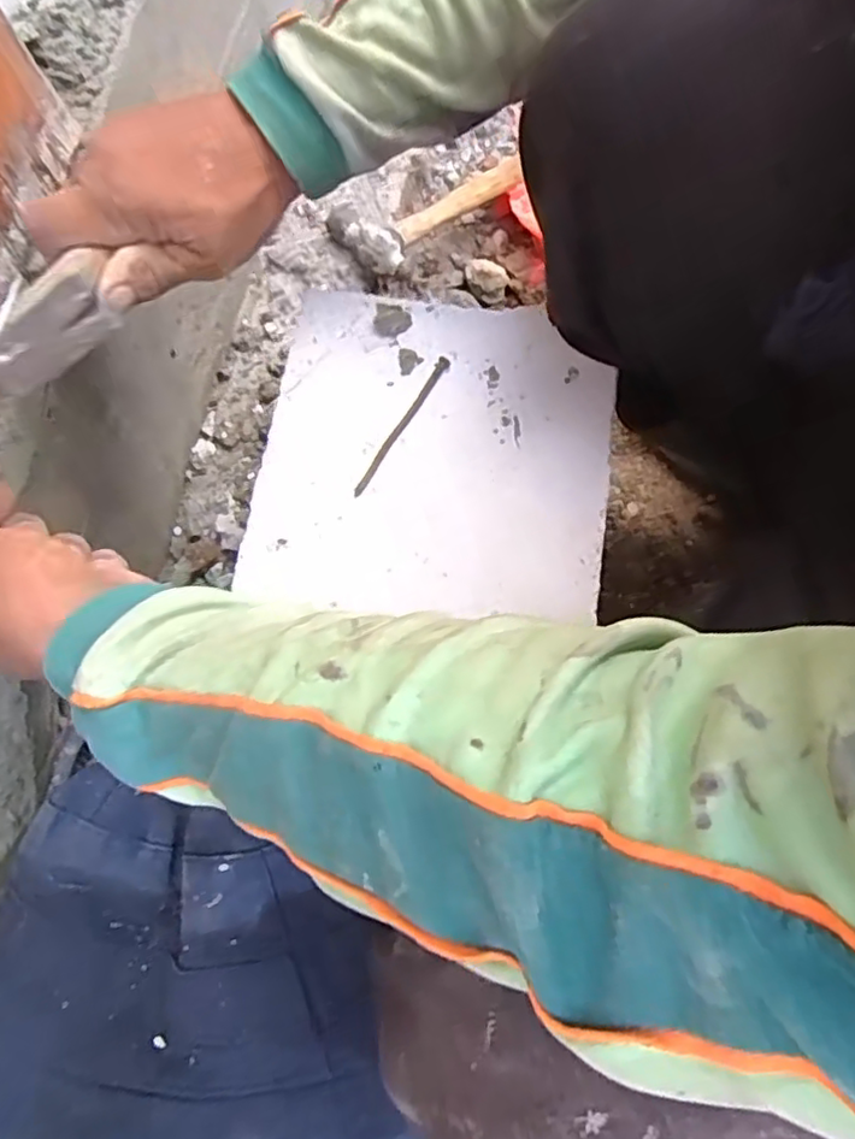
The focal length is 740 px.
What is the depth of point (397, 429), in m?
0.422
